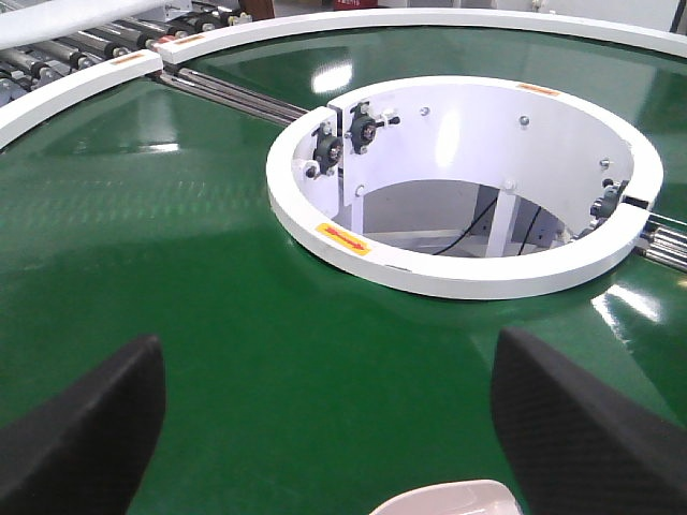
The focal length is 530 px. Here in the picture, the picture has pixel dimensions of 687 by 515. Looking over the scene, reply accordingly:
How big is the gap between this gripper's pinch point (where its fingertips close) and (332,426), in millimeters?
409

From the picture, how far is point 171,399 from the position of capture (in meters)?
0.528

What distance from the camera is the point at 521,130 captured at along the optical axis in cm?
106.6

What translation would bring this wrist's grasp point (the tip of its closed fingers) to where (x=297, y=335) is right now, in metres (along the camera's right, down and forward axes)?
(-0.037, 0.084, 0.471)

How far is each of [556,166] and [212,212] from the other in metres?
0.658

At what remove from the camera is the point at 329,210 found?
107.3 cm

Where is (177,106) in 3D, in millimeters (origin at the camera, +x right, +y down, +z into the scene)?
(-318, -264, 1103)

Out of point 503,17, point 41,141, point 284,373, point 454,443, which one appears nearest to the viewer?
point 454,443

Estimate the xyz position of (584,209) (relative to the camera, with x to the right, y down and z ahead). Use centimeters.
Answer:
(45.4, -4.3, 95.5)

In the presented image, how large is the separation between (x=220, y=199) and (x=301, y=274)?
221 millimetres

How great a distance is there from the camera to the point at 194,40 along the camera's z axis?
1343mm

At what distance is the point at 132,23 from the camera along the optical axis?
164.9 centimetres

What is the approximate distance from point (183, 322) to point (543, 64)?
41.96 inches

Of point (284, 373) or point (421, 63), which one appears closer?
point (284, 373)

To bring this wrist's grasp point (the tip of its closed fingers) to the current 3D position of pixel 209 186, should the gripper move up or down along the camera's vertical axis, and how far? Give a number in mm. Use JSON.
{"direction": "up", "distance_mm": 106}

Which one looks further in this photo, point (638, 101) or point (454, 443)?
point (638, 101)

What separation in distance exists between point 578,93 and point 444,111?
28.8cm

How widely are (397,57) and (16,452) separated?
135.9 centimetres

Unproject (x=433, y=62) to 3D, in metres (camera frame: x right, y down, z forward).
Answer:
(0.249, -0.418, 1.297)

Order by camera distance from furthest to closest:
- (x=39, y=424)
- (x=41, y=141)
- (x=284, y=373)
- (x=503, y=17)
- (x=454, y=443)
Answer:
(x=503, y=17), (x=41, y=141), (x=284, y=373), (x=454, y=443), (x=39, y=424)

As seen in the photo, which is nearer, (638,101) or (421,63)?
(638,101)

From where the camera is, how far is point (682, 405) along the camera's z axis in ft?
1.677

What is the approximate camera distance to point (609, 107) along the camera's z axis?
106.5 centimetres

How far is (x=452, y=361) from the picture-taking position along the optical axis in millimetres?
557

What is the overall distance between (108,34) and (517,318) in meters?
1.462

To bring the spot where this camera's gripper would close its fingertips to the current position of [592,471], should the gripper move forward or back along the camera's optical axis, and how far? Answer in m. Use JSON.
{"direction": "back", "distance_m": 0.036}

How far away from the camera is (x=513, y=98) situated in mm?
1048
